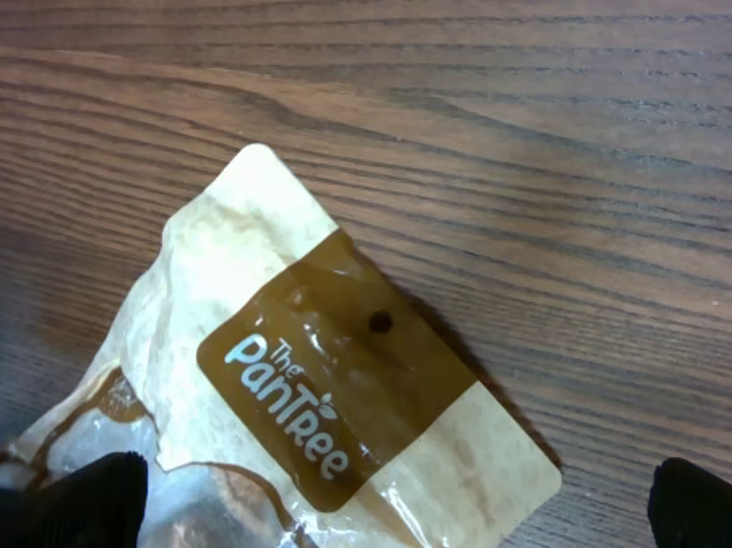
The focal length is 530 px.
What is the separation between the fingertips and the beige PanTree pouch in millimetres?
83mm.
